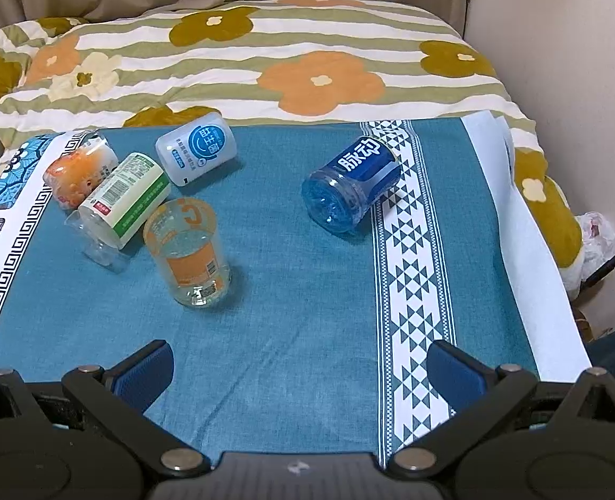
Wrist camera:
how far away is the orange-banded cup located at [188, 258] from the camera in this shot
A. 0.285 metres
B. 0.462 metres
A
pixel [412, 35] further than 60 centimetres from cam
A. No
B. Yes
B
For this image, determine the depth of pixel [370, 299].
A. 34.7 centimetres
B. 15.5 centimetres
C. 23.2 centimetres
A
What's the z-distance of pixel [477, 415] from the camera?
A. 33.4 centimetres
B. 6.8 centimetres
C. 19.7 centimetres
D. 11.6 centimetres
B
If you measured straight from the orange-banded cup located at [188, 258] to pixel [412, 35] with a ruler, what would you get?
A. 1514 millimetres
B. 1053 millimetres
B
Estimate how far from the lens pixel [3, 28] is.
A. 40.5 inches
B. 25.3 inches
A
